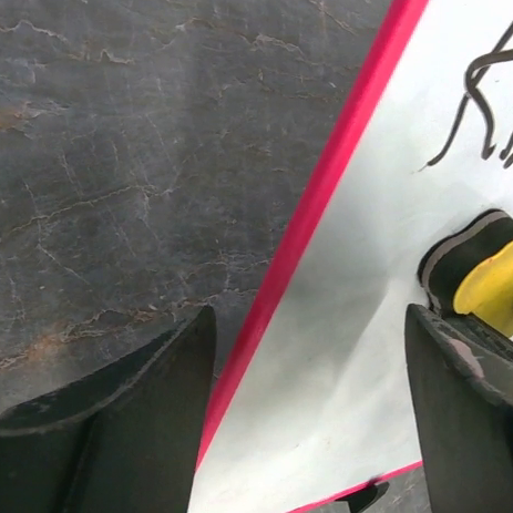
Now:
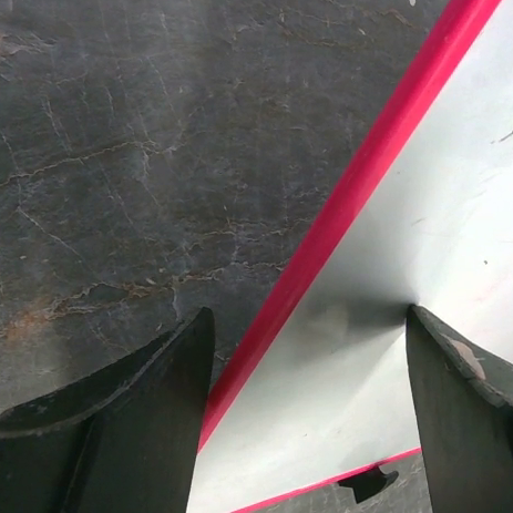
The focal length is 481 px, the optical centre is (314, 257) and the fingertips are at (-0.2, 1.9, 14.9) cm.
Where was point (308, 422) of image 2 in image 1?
[300, 432]
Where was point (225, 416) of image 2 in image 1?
[221, 425]
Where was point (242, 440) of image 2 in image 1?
[238, 449]
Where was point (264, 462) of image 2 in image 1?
[261, 474]
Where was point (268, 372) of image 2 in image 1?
[259, 381]
